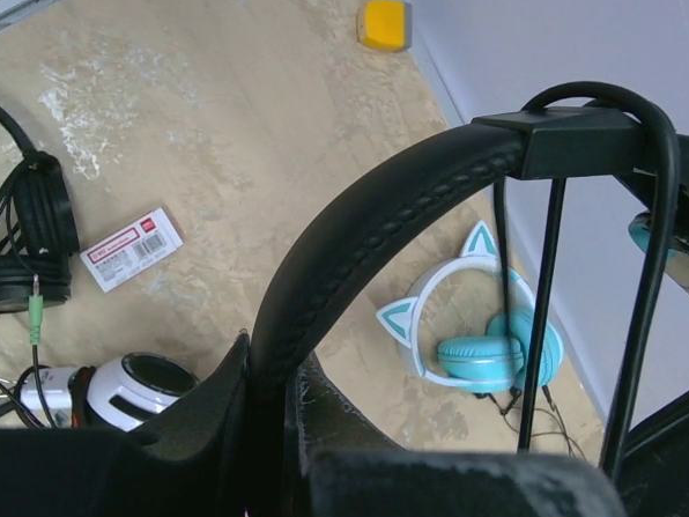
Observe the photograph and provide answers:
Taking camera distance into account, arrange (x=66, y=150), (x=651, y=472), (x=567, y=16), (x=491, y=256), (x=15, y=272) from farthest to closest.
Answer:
(x=491, y=256)
(x=567, y=16)
(x=66, y=150)
(x=15, y=272)
(x=651, y=472)

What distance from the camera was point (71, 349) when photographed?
15.42 inches

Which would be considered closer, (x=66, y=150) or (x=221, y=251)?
(x=66, y=150)

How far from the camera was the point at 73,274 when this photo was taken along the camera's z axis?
388 mm

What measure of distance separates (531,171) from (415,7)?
48.9 centimetres

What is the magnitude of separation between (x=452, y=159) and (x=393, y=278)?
0.446 metres

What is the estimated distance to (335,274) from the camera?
94 mm

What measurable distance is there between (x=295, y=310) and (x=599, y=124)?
0.070 meters

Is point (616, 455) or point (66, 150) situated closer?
point (616, 455)

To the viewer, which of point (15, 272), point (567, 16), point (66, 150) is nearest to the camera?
point (15, 272)

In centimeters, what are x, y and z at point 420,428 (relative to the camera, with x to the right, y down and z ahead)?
(8.5, 19.4, 57.3)

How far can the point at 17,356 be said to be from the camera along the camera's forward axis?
0.373m

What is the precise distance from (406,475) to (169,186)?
42.3 cm

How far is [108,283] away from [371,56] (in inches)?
13.12

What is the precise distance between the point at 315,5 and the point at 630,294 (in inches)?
17.85

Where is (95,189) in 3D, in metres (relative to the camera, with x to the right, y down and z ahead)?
(-0.204, -0.057, 0.391)

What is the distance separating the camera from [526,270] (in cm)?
62.5

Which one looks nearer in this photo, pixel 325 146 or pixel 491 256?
pixel 325 146

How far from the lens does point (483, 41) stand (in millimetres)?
496

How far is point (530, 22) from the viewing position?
0.449 meters

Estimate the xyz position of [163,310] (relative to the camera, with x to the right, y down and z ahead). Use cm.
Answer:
(-15.9, 4.6, 42.5)

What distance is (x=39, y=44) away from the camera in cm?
36.4

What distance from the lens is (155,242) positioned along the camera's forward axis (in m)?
0.403
